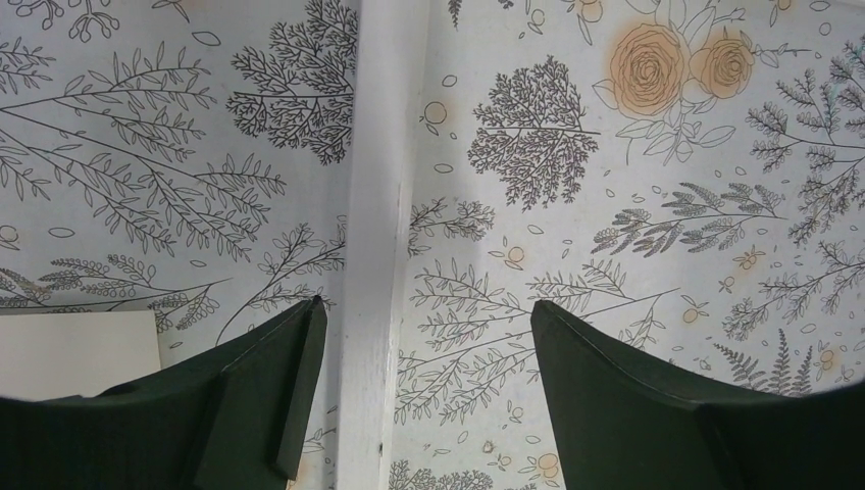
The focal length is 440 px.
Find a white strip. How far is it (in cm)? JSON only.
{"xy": [395, 20], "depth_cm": 16.3}
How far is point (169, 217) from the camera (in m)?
0.17
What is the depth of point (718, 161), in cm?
21.2
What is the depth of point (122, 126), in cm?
15.7
